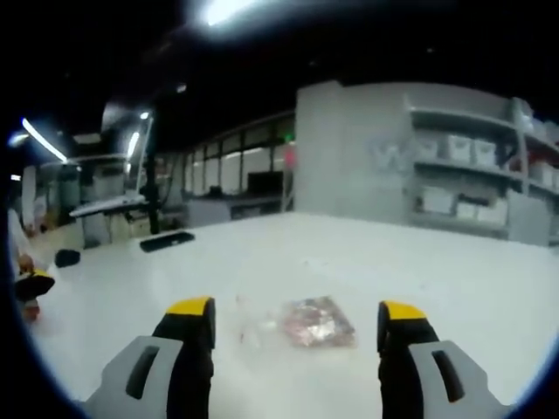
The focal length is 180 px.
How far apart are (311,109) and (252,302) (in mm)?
2904

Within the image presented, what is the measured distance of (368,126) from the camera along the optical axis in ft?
7.364

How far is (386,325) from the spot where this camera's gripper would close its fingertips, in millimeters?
65

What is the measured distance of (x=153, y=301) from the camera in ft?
0.628

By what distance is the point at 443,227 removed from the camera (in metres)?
1.599

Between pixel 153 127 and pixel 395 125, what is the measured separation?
2664mm

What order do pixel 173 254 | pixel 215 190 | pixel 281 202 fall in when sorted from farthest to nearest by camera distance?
pixel 281 202
pixel 215 190
pixel 173 254

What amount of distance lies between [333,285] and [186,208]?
8.797ft

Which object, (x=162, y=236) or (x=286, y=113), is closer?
(x=162, y=236)

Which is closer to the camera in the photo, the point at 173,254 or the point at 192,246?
the point at 173,254

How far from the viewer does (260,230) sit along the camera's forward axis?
66.7 centimetres

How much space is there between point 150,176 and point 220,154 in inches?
167.10

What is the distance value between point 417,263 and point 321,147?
2.428m

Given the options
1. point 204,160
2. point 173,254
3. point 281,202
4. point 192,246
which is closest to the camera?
point 173,254

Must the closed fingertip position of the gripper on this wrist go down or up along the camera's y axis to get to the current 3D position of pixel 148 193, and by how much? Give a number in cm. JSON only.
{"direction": "up", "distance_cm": 14.5}

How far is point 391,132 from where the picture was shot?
209.2 cm

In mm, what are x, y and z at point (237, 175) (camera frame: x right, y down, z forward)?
(-1281, -991, 4130)

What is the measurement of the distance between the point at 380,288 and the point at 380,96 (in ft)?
9.325

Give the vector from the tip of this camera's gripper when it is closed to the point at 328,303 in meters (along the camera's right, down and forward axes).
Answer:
(0.032, 0.046, 0.072)

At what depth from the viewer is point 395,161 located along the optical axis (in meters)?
2.137

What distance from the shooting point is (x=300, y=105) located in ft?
8.462

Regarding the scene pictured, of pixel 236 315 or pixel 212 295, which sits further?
pixel 212 295

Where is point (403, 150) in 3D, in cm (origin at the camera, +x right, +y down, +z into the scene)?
(148.5, -89.6, 205.3)

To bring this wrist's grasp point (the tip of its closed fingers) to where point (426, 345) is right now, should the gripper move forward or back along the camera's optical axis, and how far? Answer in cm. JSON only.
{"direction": "back", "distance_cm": 7.8}

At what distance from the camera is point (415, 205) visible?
189.8 centimetres

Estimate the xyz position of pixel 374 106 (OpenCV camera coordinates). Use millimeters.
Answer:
(1185, -1609, 2140)

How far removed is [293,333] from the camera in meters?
0.178
